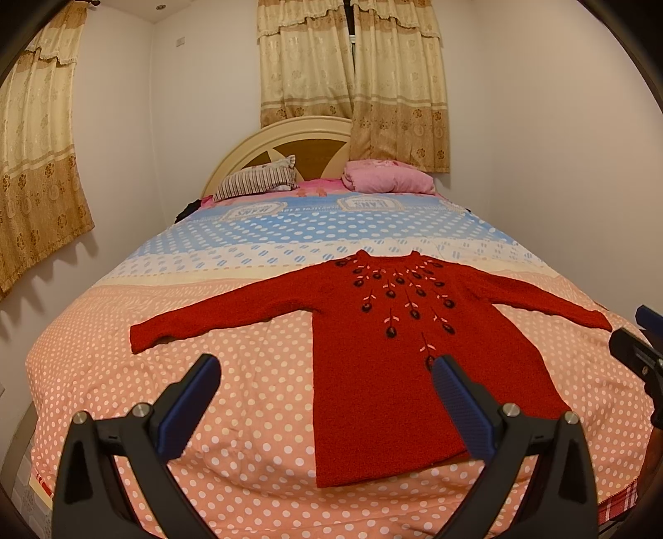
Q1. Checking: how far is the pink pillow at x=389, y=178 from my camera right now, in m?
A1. 1.398

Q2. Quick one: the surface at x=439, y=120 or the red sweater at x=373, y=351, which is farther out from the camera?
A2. surface at x=439, y=120

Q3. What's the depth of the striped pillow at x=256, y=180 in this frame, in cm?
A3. 161.2

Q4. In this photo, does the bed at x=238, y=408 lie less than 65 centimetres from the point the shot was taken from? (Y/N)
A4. Y

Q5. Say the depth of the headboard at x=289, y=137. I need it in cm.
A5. 170.1

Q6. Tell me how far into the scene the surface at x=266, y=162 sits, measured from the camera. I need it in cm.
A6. 179.7

